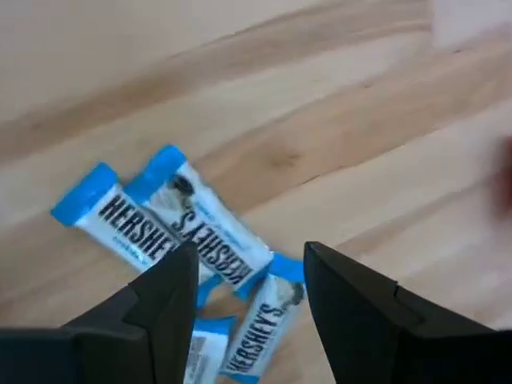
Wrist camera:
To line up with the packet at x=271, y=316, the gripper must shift right.
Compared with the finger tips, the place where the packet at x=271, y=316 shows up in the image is lower.
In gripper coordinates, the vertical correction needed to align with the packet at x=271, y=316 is 8 cm down.
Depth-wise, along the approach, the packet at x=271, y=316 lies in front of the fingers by 7 cm.
